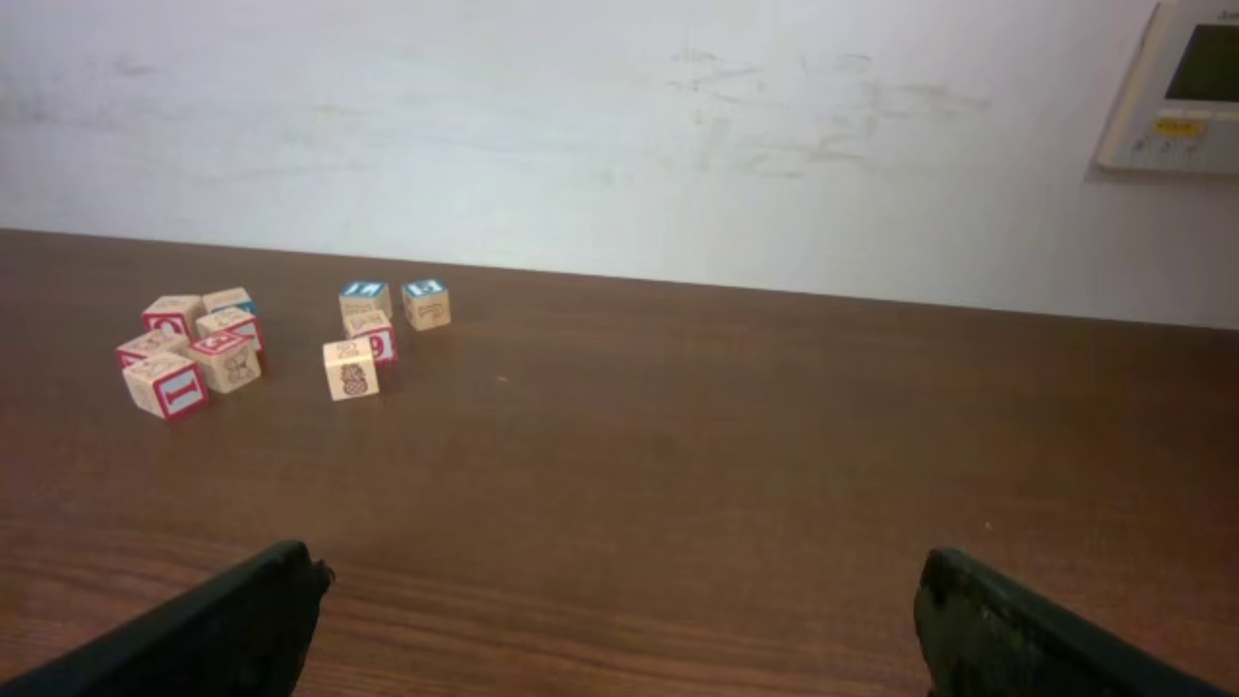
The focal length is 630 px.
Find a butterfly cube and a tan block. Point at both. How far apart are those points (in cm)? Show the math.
Butterfly cube: at (165, 384), depth ≈ 39.4 cm
Tan block: at (345, 355), depth ≈ 42.2 cm
Offset across the image ≈ 10.5 cm
Depth offset = 42.2 - 39.4 = 2.8 cm
Total distance = sqrt(offset across the image^2 + depth offset^2) = sqrt(10.5^2 + 2.8^2) = 10.9 cm
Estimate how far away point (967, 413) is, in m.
0.450
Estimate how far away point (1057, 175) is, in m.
0.546
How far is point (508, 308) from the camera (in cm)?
56.3
